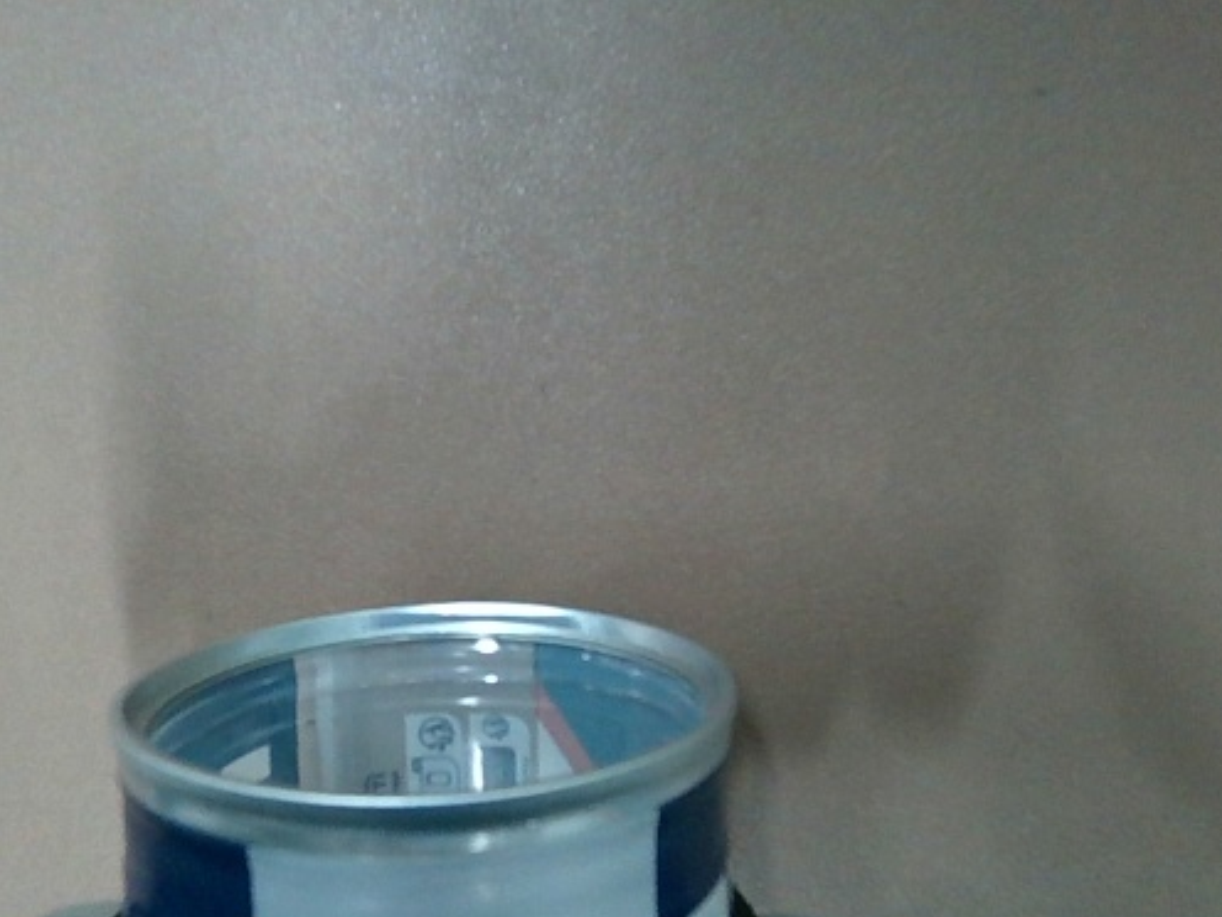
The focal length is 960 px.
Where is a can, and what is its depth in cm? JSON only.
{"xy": [424, 829], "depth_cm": 8.2}
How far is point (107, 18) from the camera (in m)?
0.148
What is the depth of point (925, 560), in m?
0.144
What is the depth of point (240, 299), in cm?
15.1
